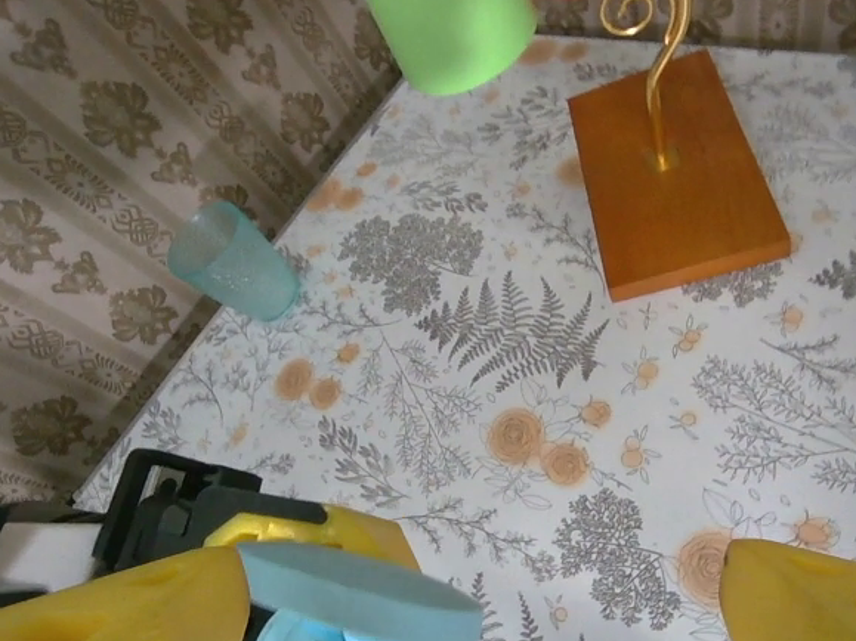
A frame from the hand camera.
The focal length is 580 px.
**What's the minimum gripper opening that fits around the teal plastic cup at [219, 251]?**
68 millimeters

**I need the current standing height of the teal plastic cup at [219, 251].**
100 millimeters

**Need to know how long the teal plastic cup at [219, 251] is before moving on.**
112 millimeters

